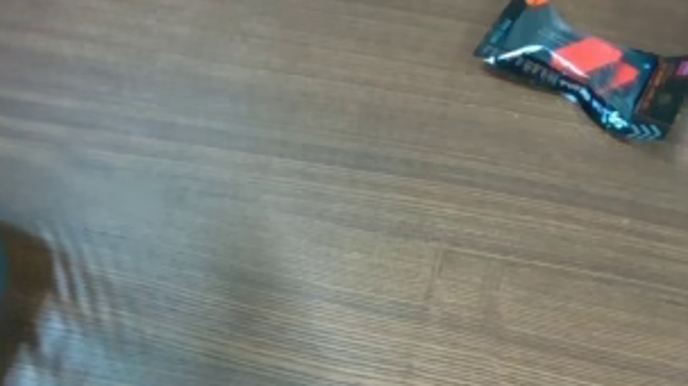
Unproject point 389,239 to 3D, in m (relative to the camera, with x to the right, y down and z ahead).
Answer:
(0.029, 0.029, 0.452)

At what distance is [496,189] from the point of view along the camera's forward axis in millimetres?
465

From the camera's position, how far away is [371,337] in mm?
419

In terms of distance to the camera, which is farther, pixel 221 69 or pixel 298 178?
pixel 221 69

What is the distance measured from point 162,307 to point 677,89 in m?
0.36

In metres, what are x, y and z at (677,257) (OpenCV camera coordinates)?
(0.206, 0.039, 0.431)

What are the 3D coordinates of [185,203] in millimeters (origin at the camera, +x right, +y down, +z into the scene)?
(-96, 8, 475)

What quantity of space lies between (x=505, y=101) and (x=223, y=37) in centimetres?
20.2

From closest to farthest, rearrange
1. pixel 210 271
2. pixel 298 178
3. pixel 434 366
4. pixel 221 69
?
pixel 434 366 < pixel 210 271 < pixel 298 178 < pixel 221 69

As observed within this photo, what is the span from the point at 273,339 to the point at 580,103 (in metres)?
0.26

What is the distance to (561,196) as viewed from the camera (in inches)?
18.06

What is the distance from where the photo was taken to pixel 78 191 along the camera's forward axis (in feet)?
1.59

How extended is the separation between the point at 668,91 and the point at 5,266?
0.43 meters

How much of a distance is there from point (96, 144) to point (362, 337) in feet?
0.71

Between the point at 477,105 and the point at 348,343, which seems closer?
the point at 348,343

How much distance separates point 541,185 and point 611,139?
2.45 inches

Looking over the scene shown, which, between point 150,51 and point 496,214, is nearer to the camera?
point 496,214

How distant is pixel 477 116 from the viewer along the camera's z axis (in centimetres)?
49.6

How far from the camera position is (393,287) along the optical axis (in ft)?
1.43

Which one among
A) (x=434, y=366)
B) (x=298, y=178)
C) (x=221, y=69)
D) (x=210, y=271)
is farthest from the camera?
(x=221, y=69)

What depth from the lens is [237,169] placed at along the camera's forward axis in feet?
1.59

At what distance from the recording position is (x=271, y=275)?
0.44 metres

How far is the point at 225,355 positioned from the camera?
42.0 cm
